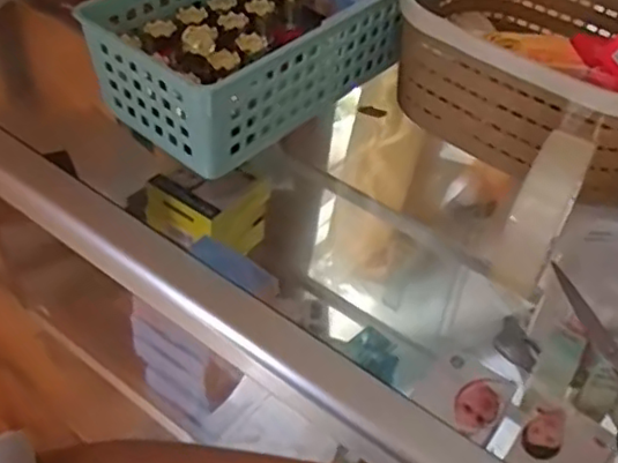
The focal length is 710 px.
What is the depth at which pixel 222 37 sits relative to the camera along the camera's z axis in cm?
51.8

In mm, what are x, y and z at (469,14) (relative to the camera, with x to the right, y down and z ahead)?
(137, -184, 583)

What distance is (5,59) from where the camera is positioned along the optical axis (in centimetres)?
78.7

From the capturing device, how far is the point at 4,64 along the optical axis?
2.601 ft

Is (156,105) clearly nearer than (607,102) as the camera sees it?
No

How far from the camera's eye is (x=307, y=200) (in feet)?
3.611

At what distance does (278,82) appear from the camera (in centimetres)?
48.2

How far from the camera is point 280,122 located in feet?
1.678

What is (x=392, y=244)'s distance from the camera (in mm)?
1774

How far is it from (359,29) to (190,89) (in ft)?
0.503

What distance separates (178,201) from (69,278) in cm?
11.9

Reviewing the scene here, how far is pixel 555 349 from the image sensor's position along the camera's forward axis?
0.596 m

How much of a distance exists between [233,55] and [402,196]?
109.1 centimetres

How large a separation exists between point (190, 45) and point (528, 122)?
0.235 m

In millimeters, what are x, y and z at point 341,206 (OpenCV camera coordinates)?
(90, -72, 1916)

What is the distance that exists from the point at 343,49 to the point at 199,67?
4.24 inches

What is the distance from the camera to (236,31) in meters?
0.523

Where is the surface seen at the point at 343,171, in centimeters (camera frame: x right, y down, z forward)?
(7.7, -13.3, 153.5)

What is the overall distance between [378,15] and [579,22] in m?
0.167
